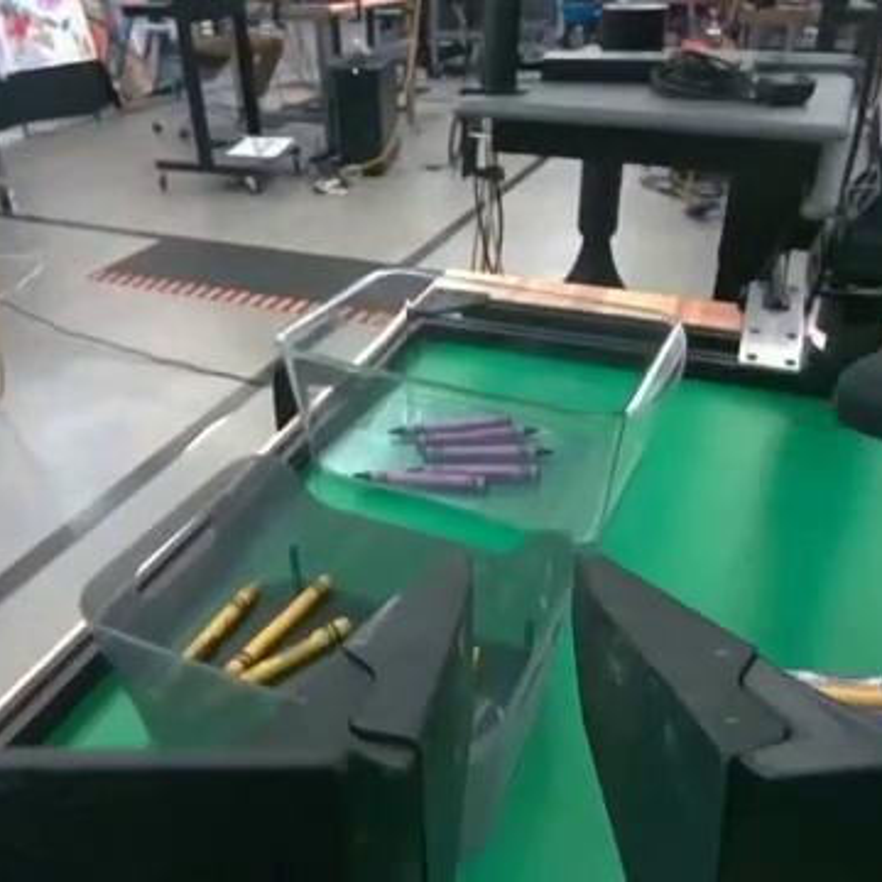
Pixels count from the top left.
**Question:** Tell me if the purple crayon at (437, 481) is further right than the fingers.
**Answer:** Nope

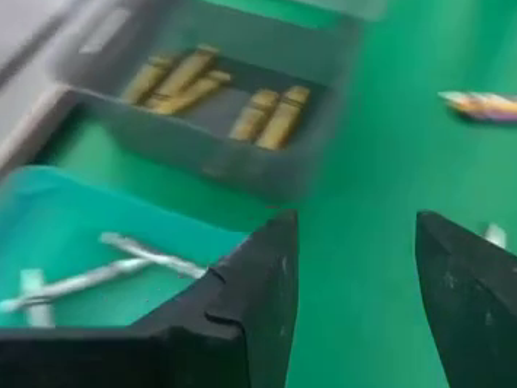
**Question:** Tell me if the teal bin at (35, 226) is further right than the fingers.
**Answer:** Nope

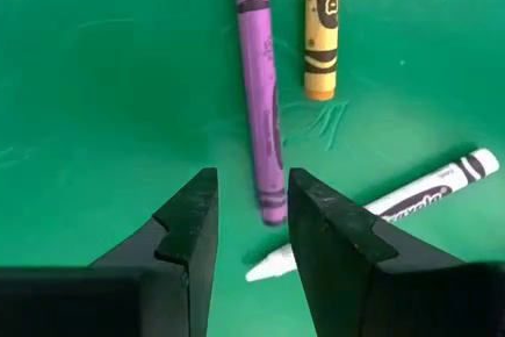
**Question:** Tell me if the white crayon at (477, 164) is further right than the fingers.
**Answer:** Yep

